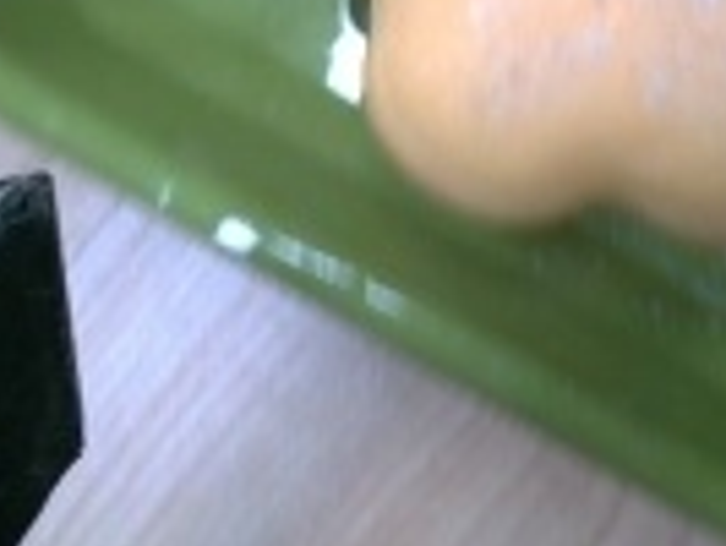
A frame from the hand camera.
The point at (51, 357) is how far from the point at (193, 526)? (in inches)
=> 3.3 inches
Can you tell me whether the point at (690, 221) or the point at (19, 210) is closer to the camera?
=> the point at (19, 210)
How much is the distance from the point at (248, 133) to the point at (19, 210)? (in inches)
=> 2.2 inches
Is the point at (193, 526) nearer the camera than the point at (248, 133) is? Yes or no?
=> no
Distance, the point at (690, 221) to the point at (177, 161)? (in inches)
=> 2.1 inches
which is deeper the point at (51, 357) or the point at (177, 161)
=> the point at (177, 161)
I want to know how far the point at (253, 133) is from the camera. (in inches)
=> 5.6 inches
